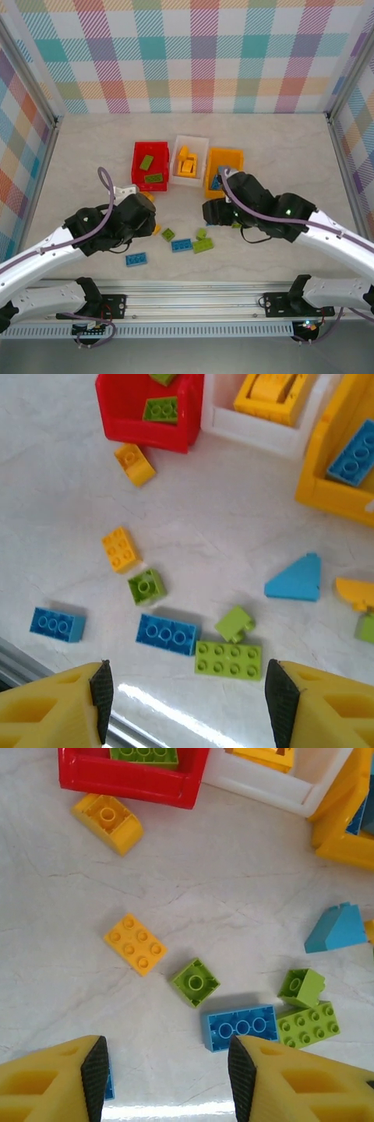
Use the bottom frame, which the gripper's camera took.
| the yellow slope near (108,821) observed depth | 10.4 inches |
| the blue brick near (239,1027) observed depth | 10.9 inches |
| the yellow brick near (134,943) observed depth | 10.2 inches |
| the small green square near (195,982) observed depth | 10.6 inches |
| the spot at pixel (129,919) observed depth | 10.1 inches |
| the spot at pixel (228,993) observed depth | 11.6 inches |
